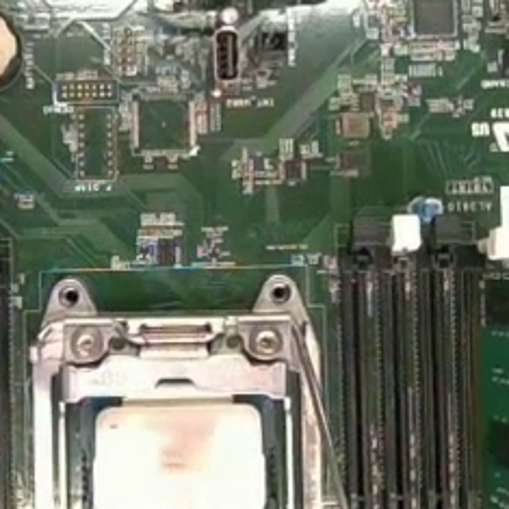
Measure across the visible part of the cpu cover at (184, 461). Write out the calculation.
Real size ~ 7.9 cm
Edge pixels: (32, 466), (335, 457)
Size in pixels = sqrt((335 - 32)**2 + (466 - 457)**2) = 303 px
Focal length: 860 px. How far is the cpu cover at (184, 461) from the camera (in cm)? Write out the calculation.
Distance = focal length * real size / size in pixels = 860 * 7.9 / 303 = 22.4 cm
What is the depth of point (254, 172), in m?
0.231
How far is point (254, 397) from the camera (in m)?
0.222
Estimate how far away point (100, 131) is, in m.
0.232
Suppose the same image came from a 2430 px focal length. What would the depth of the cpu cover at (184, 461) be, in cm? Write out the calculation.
Distance = focal length * real size / size in pixels = 2430 * 7.9 / 303 = 63.4 cm
